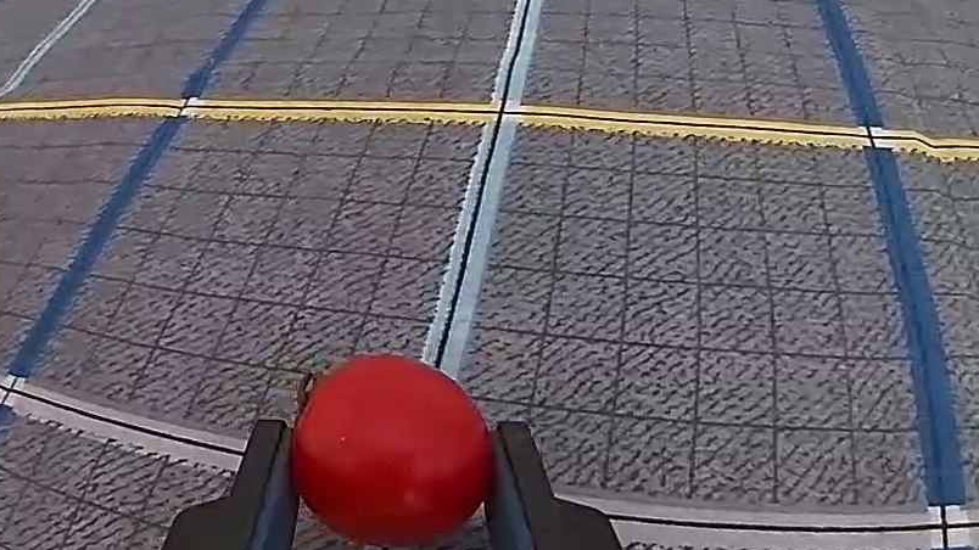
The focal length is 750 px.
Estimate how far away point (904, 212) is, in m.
0.153
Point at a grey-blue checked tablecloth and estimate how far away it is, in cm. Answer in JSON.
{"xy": [698, 108], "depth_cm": 19.1}
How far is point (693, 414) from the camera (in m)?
0.134
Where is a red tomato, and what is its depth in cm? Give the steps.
Position in the image: (392, 449)
Edge pixels: (291, 450), (492, 450)
Apparent size = 492 - 291 = 201 px
True size ≈ 3.0 cm
Depth = focal length * true size / apparent size = 750 * 3.0 / 201 = 11.2 cm
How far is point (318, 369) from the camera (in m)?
0.159
